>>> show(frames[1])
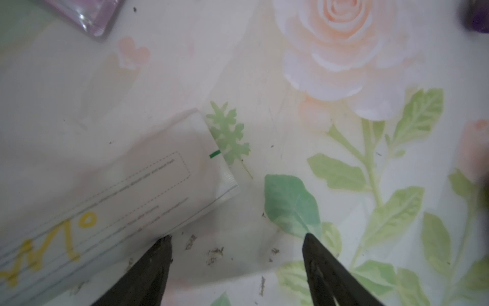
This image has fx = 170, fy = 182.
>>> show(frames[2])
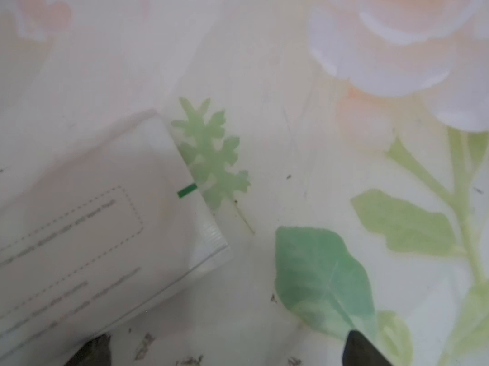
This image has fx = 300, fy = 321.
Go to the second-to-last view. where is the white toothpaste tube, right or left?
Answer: Left.
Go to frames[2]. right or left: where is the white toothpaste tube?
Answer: Left.
